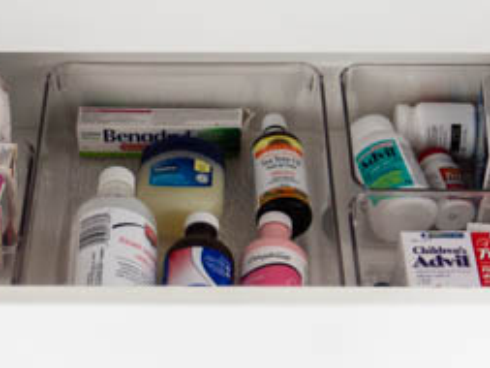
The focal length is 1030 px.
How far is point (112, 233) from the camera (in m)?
0.88
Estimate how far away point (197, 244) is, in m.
0.89
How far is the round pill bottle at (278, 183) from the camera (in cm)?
95.6
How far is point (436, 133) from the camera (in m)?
0.99
